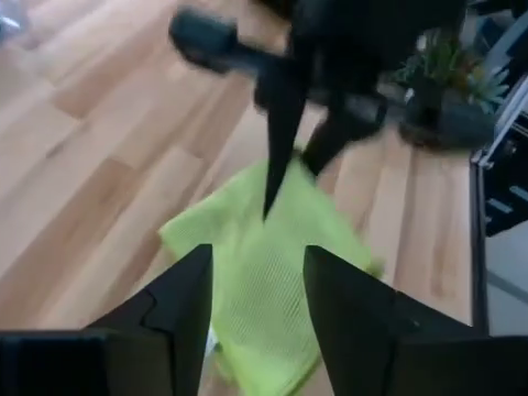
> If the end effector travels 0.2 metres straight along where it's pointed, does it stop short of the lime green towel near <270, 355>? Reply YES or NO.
NO
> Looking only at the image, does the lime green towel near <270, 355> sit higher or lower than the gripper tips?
lower
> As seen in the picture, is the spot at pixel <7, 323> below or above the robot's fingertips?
below
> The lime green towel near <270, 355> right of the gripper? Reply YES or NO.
YES
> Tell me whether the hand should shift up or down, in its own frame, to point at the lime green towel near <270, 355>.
down
